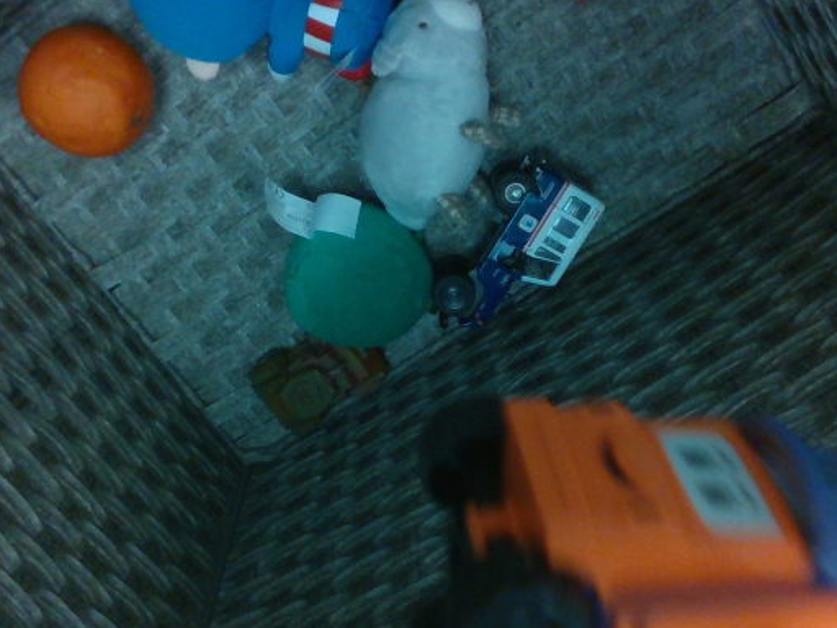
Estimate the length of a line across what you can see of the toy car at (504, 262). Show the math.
Real size ~ 10.8 cm
Endpoints: (466, 325), (558, 175)
Size in pixels = sqrt((558 - 466)**2 + (325 - 175)**2) = 176 px
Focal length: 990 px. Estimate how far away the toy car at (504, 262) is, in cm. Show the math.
Distance = focal length * real size / size in pixels = 990 * 10.8 / 176 = 60.8 cm
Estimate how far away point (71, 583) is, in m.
0.48
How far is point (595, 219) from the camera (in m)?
0.59
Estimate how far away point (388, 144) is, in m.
0.55
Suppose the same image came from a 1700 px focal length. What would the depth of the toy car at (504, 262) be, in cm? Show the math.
Distance = focal length * real size / size in pixels = 1700 * 10.8 / 176 = 104.3 cm
